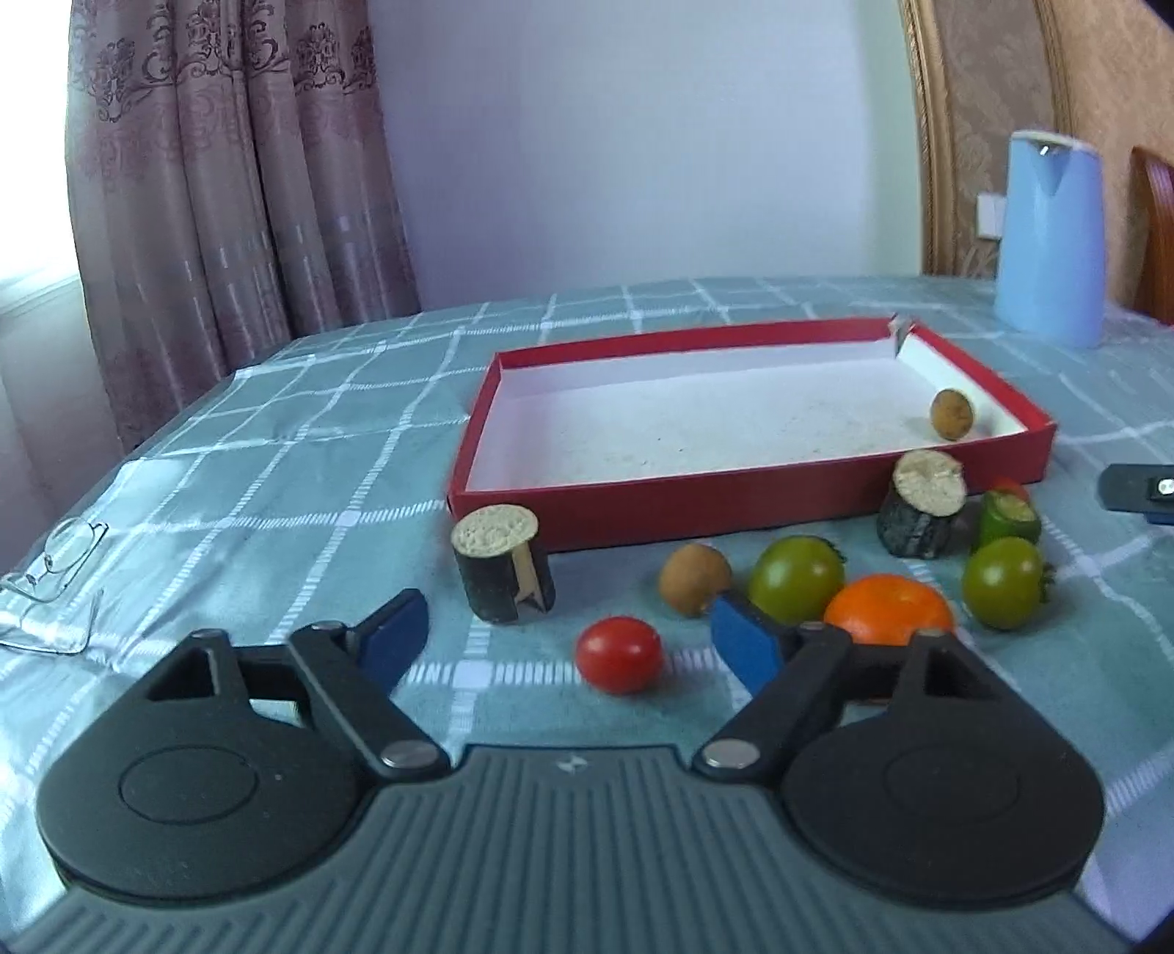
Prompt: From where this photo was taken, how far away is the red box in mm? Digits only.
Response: 218

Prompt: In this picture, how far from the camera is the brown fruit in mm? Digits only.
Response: 185

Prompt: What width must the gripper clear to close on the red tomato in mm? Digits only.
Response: 29

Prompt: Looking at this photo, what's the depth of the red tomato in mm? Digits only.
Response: 160

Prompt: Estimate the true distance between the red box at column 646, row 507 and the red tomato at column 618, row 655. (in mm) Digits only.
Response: 73

